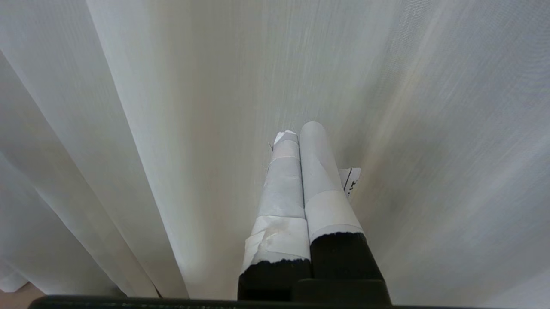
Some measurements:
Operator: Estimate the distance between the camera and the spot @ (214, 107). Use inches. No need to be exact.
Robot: About 9 inches
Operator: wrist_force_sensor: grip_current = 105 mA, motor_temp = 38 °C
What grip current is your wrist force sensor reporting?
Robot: 105 mA
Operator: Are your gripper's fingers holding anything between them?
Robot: No, nothing visible
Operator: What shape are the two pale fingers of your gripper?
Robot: They are long and narrow, with rounded tips.
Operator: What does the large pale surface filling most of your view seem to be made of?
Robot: Thin fabric
